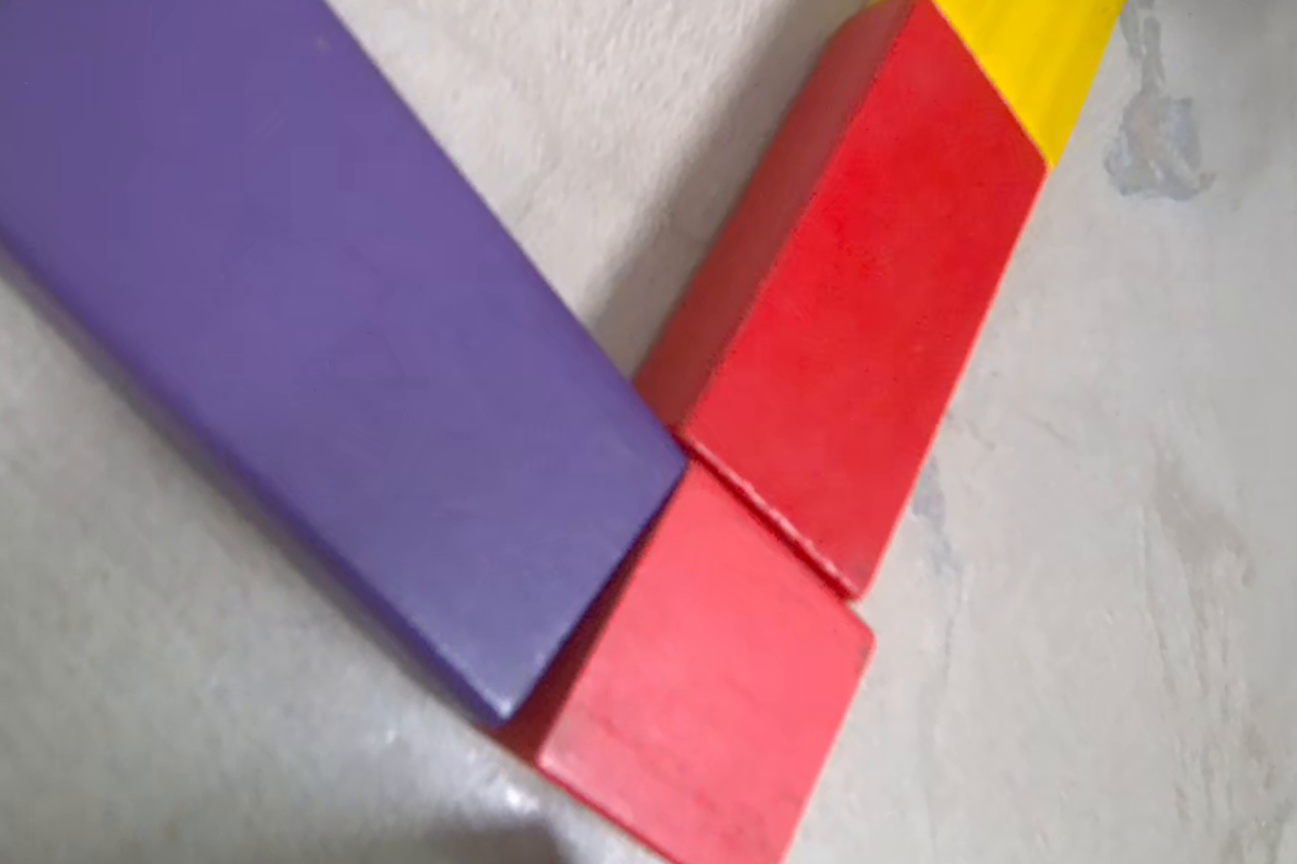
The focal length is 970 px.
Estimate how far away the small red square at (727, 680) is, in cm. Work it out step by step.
Physical size ≈ 2.9 cm
Edge pixels: (625, 831), (806, 566)
Apparent size = sqrt((806 - 625)^2 + (831 - 566)^2) = 321 px
Distance from the camera = focal length * physical size / apparent size = 970 * 2.9 / 321 = 8.8 cm
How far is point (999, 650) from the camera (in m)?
0.137
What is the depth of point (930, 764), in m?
0.127
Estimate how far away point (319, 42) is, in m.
0.074
